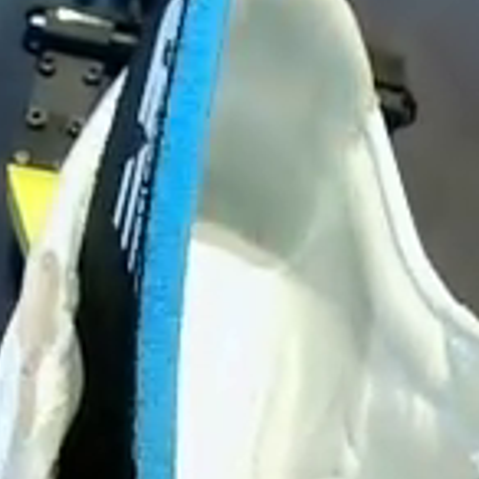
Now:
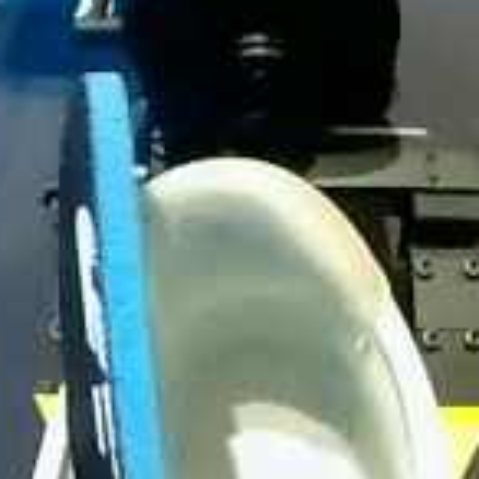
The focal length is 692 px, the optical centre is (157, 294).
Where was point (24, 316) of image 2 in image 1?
out of view
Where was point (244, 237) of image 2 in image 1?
[281, 31]
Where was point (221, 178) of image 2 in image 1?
out of view
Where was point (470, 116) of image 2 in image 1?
hidden
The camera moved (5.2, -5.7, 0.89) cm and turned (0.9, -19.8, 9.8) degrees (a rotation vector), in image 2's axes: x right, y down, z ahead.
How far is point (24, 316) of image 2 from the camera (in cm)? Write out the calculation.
Match in image 1: out of view, so can't triangulate
Depth by eye: about 26.5 cm
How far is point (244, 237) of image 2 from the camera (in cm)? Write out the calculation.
Match in image 1: (281, 31)
Lens distortion: too large to triangulate
Depth by eye: about 12.7 cm
